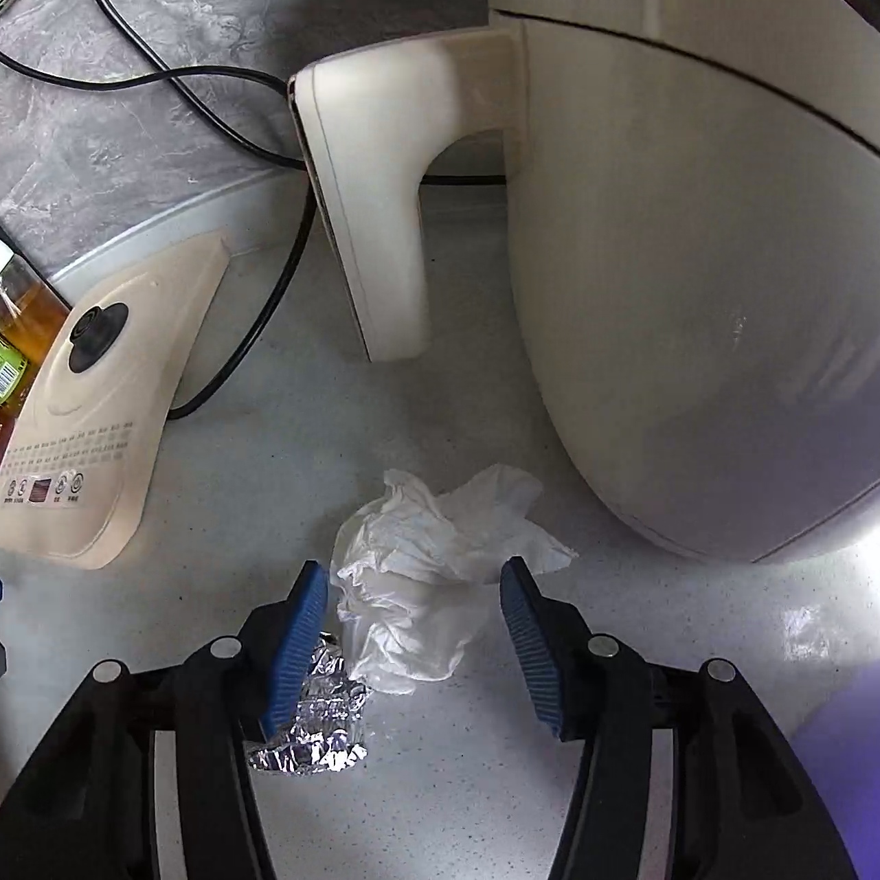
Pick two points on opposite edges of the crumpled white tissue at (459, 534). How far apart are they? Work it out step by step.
Actual size ~ 8.4 cm
Edge pixels: (342, 645), (526, 472)
Apparent size = sqrt((526 - 342)**2 + (645 - 472)**2) = 253 px
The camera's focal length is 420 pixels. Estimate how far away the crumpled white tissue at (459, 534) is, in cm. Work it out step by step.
Depth = focal length * actual size / apparent size = 420 * 8.4 / 253 = 13.9 cm
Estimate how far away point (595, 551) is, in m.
0.13
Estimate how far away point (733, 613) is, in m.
0.11
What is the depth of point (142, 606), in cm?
15.5
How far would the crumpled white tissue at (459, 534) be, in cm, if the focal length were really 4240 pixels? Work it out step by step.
Depth = focal length * actual size / apparent size = 4240 * 8.4 / 253 = 140.8 cm
